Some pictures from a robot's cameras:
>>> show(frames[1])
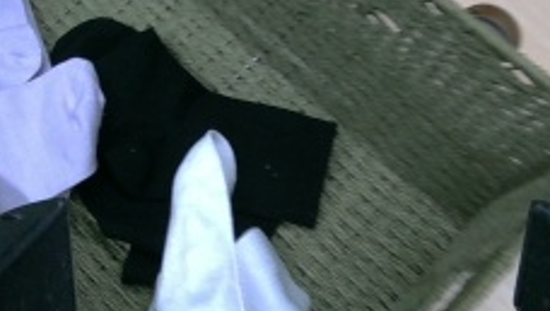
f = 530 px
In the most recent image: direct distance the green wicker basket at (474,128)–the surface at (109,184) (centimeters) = 23.2
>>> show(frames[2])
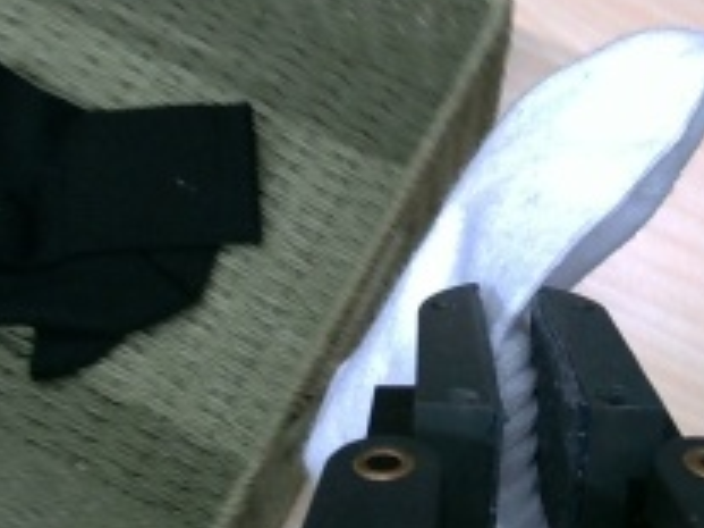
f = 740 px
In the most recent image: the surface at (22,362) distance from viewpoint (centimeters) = 38.3
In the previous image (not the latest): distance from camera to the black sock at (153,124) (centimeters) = 34.2
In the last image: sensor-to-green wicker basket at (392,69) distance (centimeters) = 38.6
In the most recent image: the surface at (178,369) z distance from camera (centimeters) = 37.4
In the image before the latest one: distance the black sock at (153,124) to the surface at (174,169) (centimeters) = 3.4
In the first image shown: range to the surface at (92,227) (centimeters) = 33.8
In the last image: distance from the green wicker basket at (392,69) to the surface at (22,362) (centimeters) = 23.6
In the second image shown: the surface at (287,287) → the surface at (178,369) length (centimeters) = 6.6
